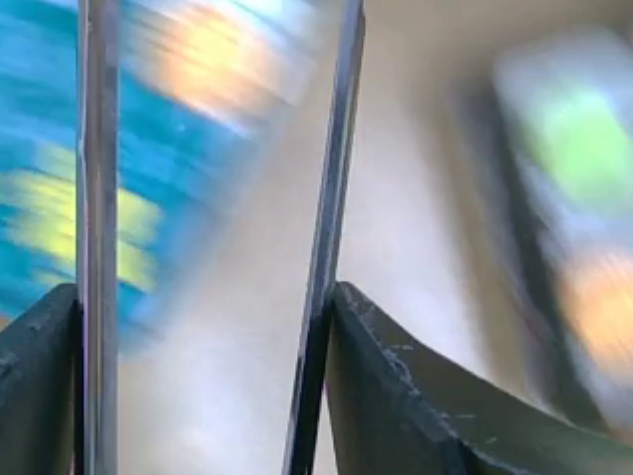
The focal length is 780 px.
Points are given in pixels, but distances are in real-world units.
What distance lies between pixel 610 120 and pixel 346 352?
0.296 meters

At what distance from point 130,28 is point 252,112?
0.216 feet

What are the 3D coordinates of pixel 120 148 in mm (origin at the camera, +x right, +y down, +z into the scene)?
(-88, -40, 339)

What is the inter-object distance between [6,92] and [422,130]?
0.629ft

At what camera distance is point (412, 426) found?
3.50 inches

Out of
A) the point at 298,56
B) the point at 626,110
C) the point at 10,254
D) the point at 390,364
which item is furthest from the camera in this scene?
the point at 626,110

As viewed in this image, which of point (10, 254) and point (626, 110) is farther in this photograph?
point (626, 110)

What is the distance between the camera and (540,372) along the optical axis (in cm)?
39.6

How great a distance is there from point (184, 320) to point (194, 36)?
0.419 feet

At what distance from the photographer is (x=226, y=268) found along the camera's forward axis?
14.11 inches

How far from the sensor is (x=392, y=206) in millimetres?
375

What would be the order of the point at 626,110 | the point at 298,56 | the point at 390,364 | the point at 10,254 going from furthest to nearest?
1. the point at 626,110
2. the point at 298,56
3. the point at 10,254
4. the point at 390,364

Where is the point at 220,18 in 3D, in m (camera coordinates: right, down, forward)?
(-0.043, -0.097, 0.339)

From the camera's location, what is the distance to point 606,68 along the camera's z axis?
38.5 cm

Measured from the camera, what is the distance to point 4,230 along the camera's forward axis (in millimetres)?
329

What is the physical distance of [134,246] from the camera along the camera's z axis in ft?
1.125

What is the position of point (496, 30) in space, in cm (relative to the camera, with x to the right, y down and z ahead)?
(8.4, -9.9, 38.2)

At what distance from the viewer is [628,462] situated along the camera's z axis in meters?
0.072

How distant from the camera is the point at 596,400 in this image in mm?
382

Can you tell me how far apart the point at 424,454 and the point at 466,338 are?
31.0 centimetres

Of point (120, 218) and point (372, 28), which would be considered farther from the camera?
point (372, 28)

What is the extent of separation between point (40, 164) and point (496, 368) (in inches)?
9.28

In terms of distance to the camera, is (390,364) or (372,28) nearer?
(390,364)
